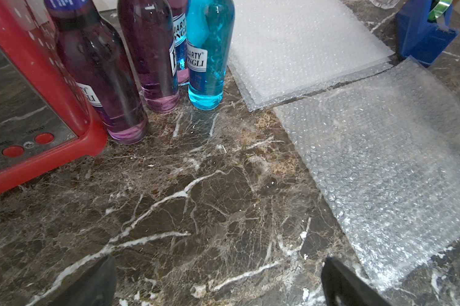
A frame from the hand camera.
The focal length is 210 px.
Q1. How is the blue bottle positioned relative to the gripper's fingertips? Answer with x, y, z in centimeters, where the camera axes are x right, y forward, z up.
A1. (-0.8, 10.3, 18.3)

